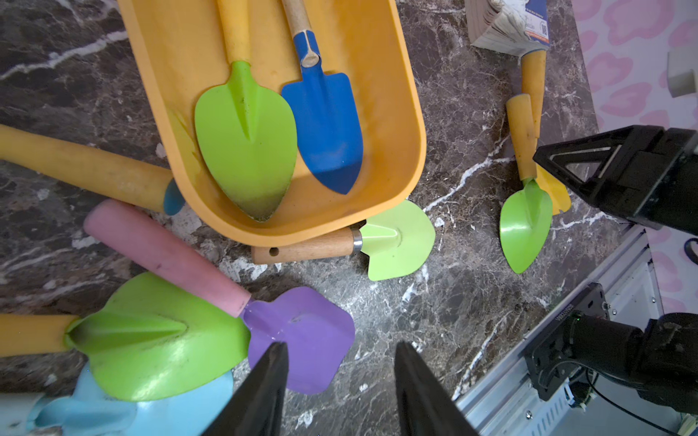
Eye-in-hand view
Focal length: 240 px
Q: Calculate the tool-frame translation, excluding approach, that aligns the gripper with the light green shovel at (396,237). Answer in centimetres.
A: Right: 5.2 centimeters, down: 3.1 centimeters
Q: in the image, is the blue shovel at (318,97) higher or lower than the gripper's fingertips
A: Higher
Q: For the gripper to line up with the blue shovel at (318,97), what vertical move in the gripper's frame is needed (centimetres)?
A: Up: 8.0 centimeters
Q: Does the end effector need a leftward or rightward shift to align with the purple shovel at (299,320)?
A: Left
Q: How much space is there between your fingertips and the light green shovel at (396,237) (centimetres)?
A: 14.7 centimeters
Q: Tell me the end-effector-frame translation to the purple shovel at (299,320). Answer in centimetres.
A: Left: 3.0 centimeters, down: 5.6 centimeters, forward: 6.6 centimeters
